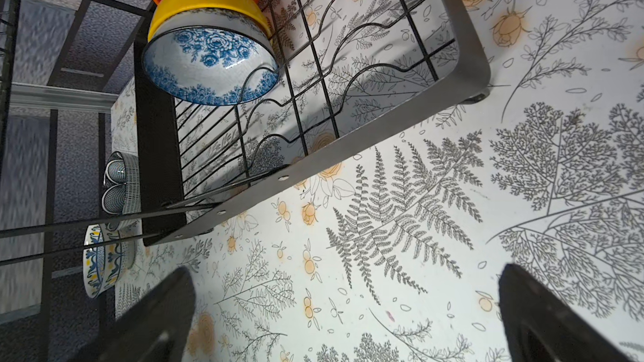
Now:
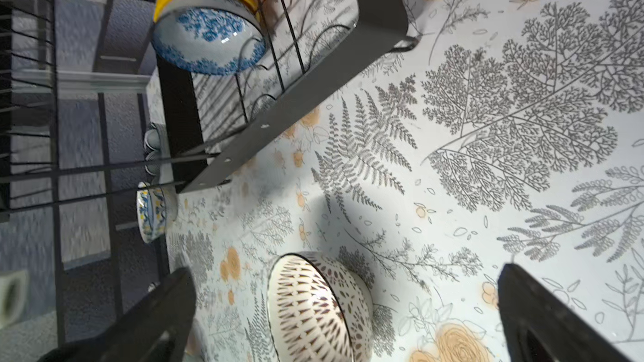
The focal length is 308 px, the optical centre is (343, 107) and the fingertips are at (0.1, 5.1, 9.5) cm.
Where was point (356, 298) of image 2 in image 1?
out of view
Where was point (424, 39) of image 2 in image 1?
[496, 91]
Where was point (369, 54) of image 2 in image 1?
[438, 106]
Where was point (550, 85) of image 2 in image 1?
out of view
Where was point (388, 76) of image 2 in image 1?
[443, 130]
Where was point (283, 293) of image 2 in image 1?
out of view
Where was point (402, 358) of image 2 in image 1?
out of view
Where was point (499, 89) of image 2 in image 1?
[604, 162]
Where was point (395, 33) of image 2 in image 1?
[479, 85]
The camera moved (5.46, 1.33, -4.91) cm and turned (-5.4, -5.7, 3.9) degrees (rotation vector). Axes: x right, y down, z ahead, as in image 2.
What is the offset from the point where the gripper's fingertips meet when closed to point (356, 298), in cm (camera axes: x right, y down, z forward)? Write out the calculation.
In image 1: out of view, so can't triangulate
Depth by eye: about 24.6 cm
Right of the camera: about 1.0 cm
Down from the camera: about 14.2 cm
From the fingertips = (right, down, depth) - fingertips = (1.0, 14.2, 24.6) - (0.1, 5.1, 9.5) = (0.9, 9.1, 15.1) cm
Between the fingers? no
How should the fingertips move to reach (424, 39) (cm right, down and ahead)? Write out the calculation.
In image 1: (496, 91)
Lens distortion: small
With the camera's turn undone = (496, 91) rotated by (5.4, 5.7, -3.9) degrees = (536, 48)
Shift in x = 536 - 424 = 112 px
Pixels from centre = 536 - 343 = 193 px
Depth = (focal length * move right - pixels from centre * move ahead) / shift = (308 * 5.46 - 193 * (-4.91)) / 112 = (1681.68 - (-947.63)) / 112 = 2629.31 / 112 = 23.5 cm
Right of the camera: about 6.1 cm
Down from the camera: about -4.8 cm
From the fingertips = (right, down, depth) - fingertips = (6.1, -4.8, 23.5) - (0.1, 5.1, 9.5) = (6.0, -9.9, 14.0) cm
Between the fingers? no
